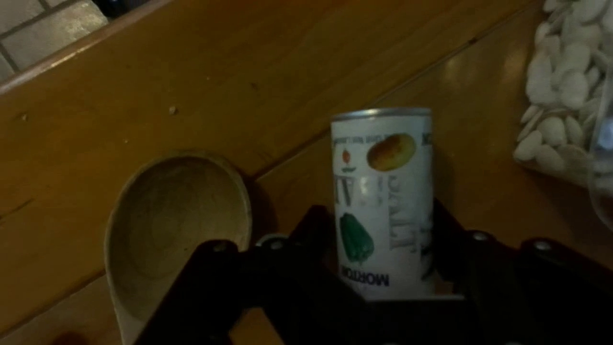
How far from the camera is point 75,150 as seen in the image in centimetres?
13.9

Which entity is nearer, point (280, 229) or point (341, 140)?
point (341, 140)

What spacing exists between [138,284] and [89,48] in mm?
95

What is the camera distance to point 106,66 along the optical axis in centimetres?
13.9

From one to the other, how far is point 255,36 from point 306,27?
0.023m

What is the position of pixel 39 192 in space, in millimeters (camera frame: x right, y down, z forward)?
(-106, 7, 138)

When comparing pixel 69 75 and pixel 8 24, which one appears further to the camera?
pixel 8 24

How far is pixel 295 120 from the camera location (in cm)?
15.5

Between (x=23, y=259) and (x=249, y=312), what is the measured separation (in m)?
0.093

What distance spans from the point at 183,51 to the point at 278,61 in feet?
0.127

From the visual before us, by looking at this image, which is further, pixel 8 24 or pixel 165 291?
pixel 8 24

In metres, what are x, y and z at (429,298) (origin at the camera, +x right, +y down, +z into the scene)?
(0.033, 0.034, 0.097)

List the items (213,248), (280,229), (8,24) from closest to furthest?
1. (213,248)
2. (280,229)
3. (8,24)

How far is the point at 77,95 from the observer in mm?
138

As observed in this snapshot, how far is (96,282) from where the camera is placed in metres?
0.145

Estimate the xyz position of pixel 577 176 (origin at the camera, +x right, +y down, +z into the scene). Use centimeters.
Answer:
(11.0, 0.1, 14.5)

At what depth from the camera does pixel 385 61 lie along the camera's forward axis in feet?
0.525

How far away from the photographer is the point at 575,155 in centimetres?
14.1

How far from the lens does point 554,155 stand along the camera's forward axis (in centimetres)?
15.4

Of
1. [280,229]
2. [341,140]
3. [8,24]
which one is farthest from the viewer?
[8,24]

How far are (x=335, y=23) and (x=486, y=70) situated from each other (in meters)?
0.077

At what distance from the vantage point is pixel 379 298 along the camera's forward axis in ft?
0.441
